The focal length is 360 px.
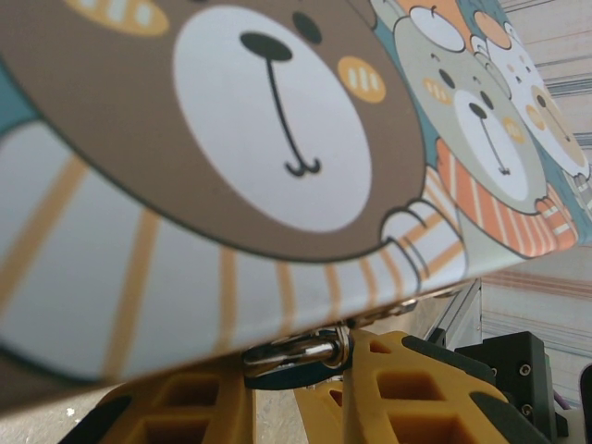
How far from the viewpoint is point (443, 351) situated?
141 millimetres

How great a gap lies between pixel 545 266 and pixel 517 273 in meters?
0.042

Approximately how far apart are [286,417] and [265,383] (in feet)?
0.641

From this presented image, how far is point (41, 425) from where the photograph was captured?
0.130 metres

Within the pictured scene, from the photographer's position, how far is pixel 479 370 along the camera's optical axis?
0.138 meters

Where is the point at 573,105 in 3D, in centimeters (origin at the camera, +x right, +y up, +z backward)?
(37.2, 15.0, -47.1)

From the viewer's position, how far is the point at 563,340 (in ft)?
1.940

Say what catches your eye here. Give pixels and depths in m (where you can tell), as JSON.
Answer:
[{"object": "shackle", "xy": [296, 351], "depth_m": 0.071}, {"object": "tin box", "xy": [231, 139]}, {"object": "padlock", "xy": [295, 373], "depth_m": 0.075}]

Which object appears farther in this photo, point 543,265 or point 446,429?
point 543,265

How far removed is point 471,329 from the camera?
0.617m

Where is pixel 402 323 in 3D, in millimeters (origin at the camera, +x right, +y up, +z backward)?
(116, -109, -379)

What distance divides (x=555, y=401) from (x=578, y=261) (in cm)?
49.2

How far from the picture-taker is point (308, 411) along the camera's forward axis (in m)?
0.134

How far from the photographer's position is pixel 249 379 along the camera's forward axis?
70 mm

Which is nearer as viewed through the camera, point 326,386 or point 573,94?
point 326,386

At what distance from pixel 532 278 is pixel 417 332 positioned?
0.980 feet

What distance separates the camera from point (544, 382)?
0.147 m

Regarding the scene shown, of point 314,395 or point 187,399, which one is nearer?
point 187,399
